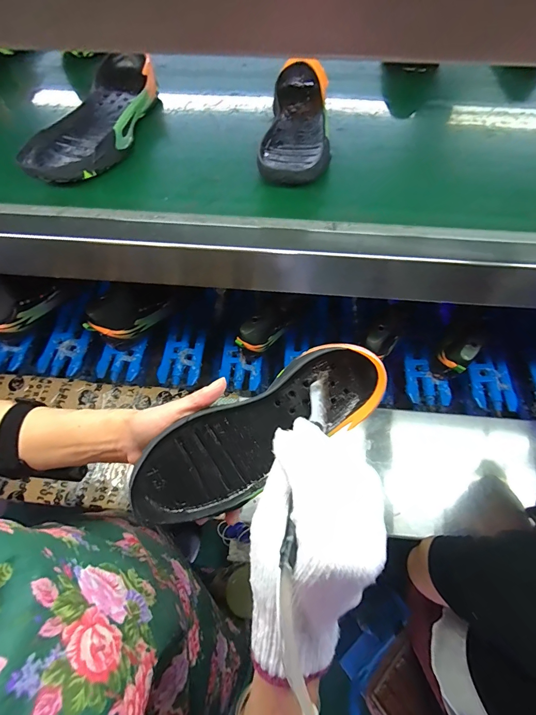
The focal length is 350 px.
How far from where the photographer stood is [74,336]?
0.830 meters

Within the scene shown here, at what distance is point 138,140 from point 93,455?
43.8cm

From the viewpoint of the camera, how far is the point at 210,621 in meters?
0.440

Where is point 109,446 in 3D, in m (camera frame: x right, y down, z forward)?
(-0.155, 0.087, 0.342)

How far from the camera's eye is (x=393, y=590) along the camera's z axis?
0.911 meters

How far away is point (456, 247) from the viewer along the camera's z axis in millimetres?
411

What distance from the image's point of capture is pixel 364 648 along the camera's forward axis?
2.933ft

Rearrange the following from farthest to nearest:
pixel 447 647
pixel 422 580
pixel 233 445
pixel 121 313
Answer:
pixel 121 313 > pixel 422 580 > pixel 447 647 > pixel 233 445

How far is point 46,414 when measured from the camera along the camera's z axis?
13.97 inches

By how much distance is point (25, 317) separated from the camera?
2.582 ft

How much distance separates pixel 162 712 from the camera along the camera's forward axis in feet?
0.944

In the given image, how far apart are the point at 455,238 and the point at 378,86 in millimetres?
351

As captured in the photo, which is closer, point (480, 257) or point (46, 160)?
point (480, 257)

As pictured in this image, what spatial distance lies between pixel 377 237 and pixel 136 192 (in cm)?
32.1

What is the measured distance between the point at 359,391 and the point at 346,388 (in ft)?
0.044

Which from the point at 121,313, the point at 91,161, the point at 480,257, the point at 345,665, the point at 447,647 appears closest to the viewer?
the point at 480,257

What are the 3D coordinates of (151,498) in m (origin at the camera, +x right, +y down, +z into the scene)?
(-0.098, 0.118, 0.293)

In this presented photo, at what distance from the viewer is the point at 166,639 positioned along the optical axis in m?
0.267

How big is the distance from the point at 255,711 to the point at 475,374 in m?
0.750

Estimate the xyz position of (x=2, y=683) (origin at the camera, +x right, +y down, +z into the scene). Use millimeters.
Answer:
(-127, 155, 167)

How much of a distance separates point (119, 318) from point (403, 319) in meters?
0.589

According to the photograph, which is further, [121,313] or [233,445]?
[121,313]

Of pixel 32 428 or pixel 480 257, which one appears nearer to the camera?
pixel 32 428
